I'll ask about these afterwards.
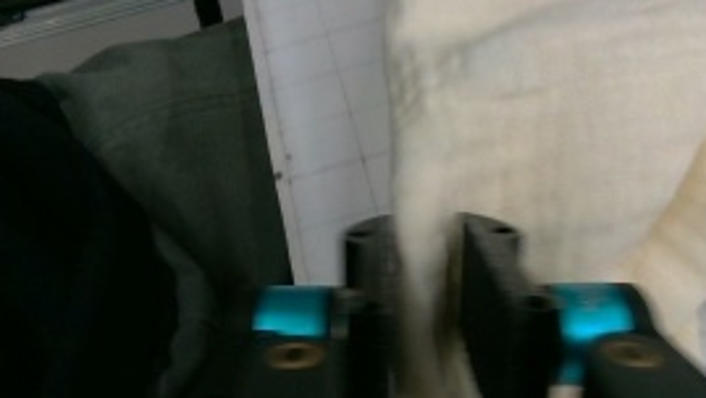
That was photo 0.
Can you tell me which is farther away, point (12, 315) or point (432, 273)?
point (12, 315)

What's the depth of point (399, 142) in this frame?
~13.7 cm

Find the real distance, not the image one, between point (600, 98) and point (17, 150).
~24.9 cm

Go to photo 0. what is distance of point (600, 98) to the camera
~12.4 cm

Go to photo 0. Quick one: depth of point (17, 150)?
~26.4 cm

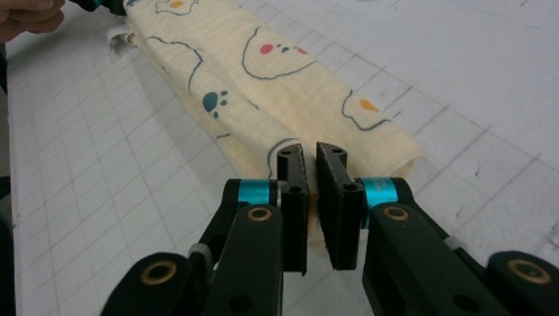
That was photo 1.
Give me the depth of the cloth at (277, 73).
~16.3 cm

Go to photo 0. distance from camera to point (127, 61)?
~32.3 cm

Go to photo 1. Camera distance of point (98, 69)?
~26.0 cm

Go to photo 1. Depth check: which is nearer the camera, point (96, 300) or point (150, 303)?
point (150, 303)

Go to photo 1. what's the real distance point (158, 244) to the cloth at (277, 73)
~11.2 cm

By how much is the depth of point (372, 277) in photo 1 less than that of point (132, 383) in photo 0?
16.1 cm

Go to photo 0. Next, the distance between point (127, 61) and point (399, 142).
~23.9 cm

